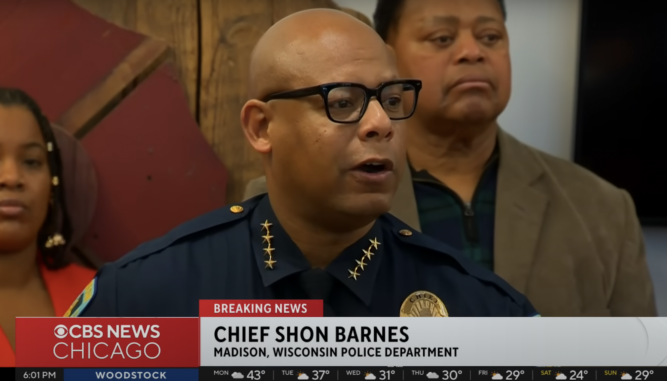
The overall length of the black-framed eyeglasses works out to one hundred sixty-eight millimetres.
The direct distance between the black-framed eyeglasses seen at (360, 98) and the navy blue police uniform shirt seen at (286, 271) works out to two hundred fourteen millimetres.
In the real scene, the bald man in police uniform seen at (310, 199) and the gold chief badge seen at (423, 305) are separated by one hundred ninety-two millimetres, point to point.
